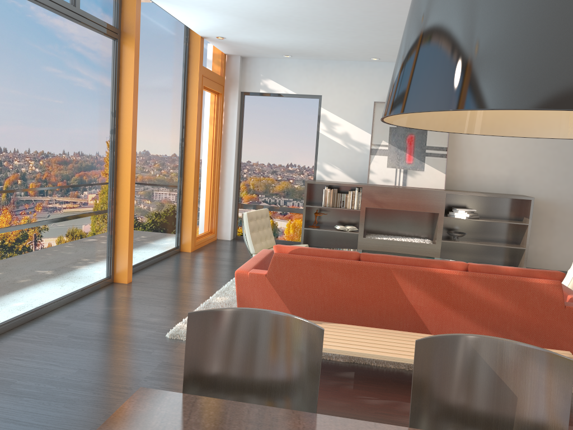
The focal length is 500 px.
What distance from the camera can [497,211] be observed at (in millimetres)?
7849

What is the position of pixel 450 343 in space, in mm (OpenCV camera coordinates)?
(550, 445, 1662)

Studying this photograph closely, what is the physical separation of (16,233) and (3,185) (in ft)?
1.38

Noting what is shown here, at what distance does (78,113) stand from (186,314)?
7.07 feet

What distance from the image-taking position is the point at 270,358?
1776mm

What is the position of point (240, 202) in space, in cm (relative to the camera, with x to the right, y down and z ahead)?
(-82, -15, 880)

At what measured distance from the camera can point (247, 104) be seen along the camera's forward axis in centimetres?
861

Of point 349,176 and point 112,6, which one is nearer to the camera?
point 112,6

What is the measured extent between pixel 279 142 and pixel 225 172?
42.1 inches

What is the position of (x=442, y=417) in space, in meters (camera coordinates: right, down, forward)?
(0.52, 0.69, 1.65)

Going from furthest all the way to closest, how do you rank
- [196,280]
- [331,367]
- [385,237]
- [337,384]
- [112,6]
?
[385,237] > [196,280] > [112,6] > [331,367] > [337,384]

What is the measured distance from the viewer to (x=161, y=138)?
654cm

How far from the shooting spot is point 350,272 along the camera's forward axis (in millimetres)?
3611

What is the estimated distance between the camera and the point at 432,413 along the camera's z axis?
164cm

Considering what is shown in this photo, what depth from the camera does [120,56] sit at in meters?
5.28

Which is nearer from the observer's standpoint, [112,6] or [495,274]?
[495,274]

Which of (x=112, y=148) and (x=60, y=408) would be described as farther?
(x=112, y=148)

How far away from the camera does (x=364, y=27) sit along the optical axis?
607cm

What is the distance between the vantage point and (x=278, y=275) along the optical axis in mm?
3724

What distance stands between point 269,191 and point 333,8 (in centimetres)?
389

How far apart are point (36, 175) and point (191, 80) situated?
348 cm

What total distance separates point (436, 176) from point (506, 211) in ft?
4.09

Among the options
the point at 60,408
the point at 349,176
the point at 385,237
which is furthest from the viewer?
the point at 349,176
